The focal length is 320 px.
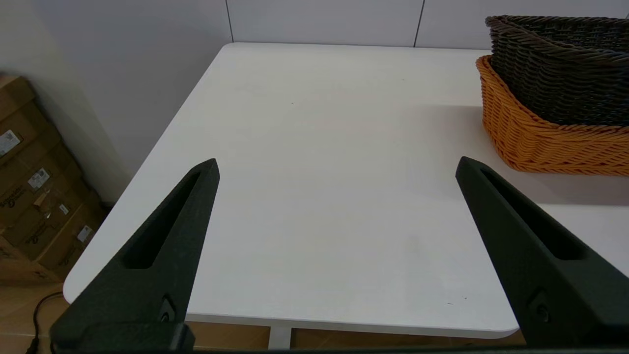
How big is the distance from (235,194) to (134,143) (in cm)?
72.0

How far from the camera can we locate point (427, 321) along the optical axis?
0.887ft

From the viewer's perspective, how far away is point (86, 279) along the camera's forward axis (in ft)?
0.940

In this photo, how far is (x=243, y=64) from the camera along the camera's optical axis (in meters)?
0.612

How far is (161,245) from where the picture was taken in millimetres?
84

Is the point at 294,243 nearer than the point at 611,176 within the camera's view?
Yes

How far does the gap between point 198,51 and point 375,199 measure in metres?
0.579

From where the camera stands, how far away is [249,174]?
39.7cm

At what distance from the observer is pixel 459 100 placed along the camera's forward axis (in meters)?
0.537

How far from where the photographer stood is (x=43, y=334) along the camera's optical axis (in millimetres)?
860

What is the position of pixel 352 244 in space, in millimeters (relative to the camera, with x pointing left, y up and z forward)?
(-34, -64, 326)

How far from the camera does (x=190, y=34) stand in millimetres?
689

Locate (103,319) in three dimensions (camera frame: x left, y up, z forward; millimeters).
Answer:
(42, -27, 61)

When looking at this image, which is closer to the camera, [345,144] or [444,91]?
[345,144]

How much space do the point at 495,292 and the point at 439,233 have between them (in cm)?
7.5

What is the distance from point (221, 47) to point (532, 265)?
75.6cm

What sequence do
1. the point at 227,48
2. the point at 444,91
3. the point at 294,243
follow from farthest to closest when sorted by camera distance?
the point at 227,48, the point at 444,91, the point at 294,243
